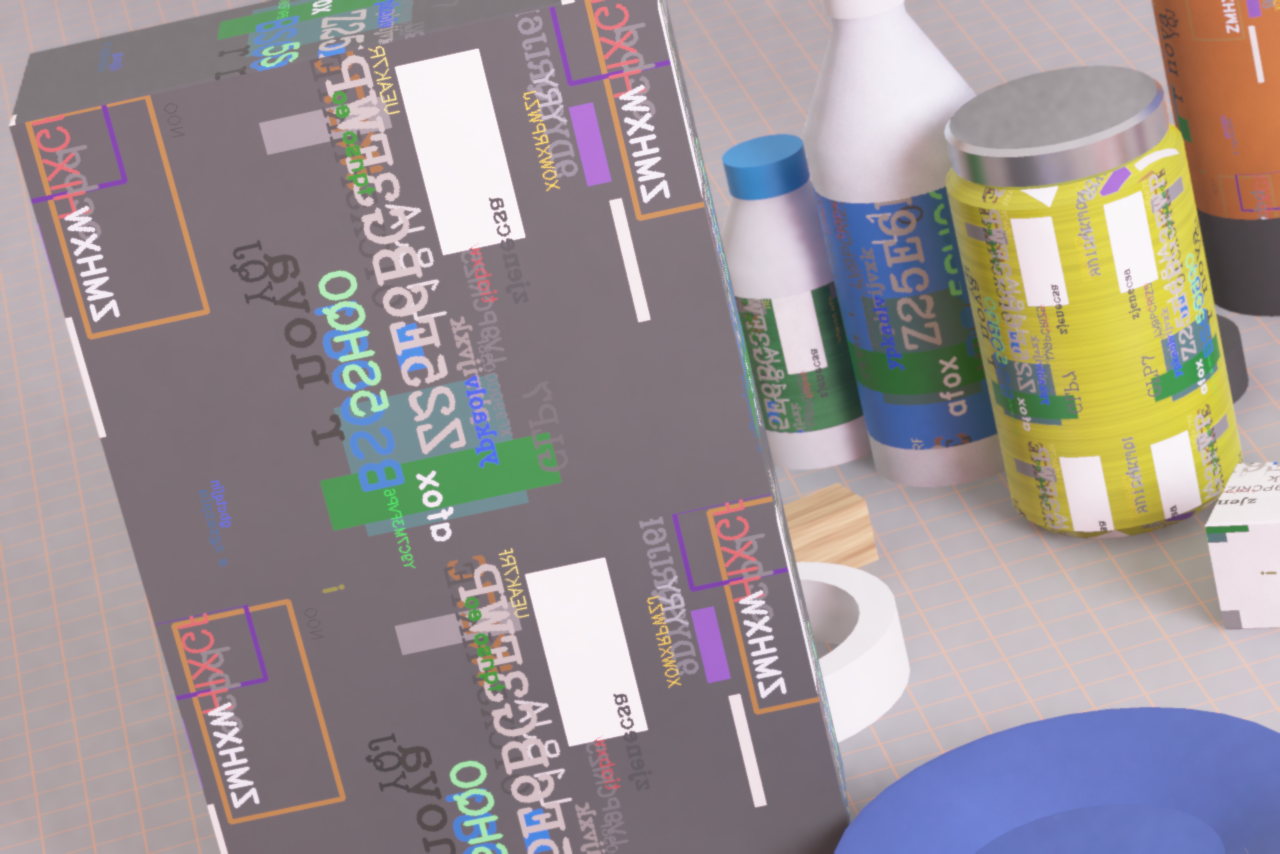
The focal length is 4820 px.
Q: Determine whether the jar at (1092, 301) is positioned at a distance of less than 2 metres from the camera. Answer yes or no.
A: yes
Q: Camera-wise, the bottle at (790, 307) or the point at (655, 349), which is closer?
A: Between the bottle at (790, 307) and the point at (655, 349), the lens is nearest to the point at (655, 349).
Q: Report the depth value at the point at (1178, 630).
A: The z-distance from the camera to the point at (1178, 630) is 1.59 metres.
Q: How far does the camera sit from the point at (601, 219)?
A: The camera is separated from the point at (601, 219) by 1.41 metres.
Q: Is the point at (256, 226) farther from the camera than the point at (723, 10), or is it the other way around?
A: Comparing the point at (256, 226) with the point at (723, 10), the object at greater depth is the point at (723, 10).
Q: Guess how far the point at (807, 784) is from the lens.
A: The point at (807, 784) is at a depth of 1.48 metres.
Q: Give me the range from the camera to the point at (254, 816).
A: Looking through the camera, the point at (254, 816) is about 1.48 metres away.
